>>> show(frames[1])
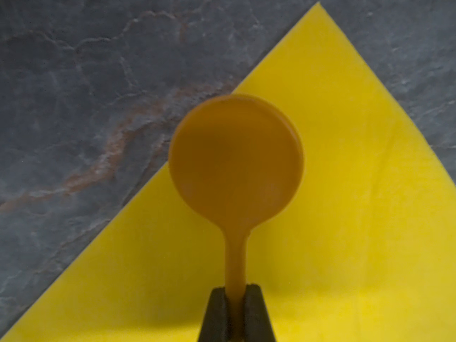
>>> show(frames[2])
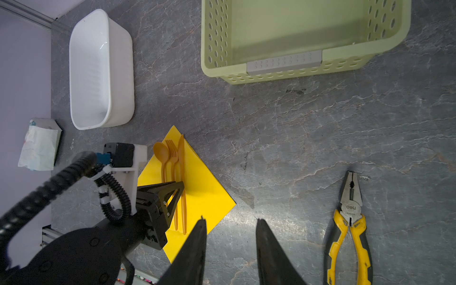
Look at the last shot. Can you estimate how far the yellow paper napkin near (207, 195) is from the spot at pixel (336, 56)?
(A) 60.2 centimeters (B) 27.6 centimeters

(B)

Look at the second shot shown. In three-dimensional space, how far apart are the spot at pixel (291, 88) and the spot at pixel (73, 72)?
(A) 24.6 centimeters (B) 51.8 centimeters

(B)

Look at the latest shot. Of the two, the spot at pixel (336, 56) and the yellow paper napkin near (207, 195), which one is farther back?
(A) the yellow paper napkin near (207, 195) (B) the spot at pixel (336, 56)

(A)

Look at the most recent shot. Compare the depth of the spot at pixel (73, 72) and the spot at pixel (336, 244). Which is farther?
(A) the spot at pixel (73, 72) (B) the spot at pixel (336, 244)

(A)

